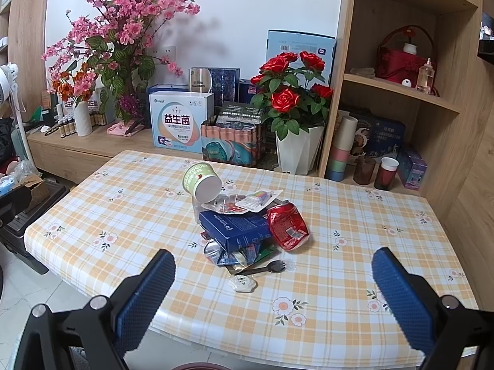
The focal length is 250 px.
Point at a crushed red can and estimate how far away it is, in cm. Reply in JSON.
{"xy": [286, 225], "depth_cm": 52.3}
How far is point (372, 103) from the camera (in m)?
0.965
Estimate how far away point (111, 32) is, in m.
0.772
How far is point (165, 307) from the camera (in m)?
0.370
